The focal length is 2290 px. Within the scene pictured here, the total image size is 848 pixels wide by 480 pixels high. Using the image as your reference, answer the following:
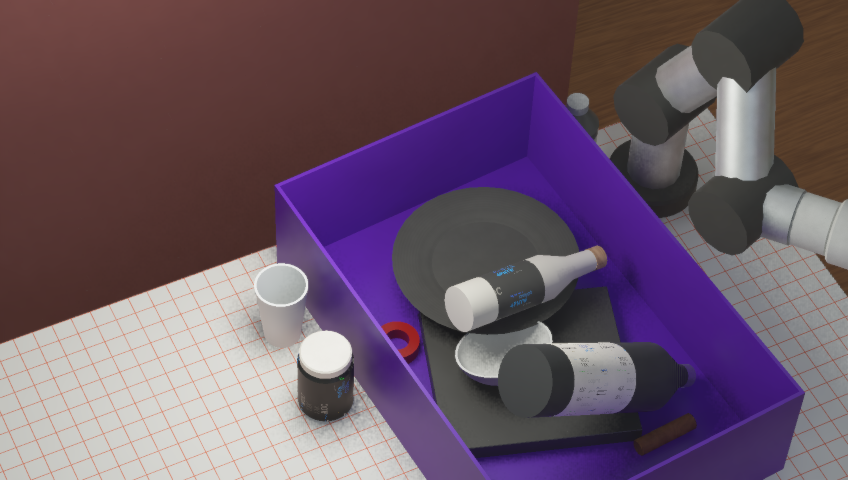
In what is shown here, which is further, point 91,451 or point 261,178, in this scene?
point 261,178

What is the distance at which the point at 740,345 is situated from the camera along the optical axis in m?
2.851

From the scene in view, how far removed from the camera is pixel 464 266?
3004 millimetres

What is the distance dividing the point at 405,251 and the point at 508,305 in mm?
191

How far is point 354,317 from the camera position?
2862 millimetres

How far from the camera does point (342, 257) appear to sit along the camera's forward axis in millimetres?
3077

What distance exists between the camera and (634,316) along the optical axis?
3.031m

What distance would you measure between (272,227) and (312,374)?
85.2cm

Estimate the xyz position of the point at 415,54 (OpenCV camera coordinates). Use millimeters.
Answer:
(-13, -284, 3503)

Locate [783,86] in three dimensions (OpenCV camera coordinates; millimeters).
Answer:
(662, -282, 4211)

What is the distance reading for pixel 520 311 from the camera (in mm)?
2951

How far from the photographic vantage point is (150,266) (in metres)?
3.594

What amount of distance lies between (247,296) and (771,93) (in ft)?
2.430

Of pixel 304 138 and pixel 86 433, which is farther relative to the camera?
pixel 304 138

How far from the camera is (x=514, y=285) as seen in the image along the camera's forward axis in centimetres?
288.9

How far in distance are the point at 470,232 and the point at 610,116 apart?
1.165 meters
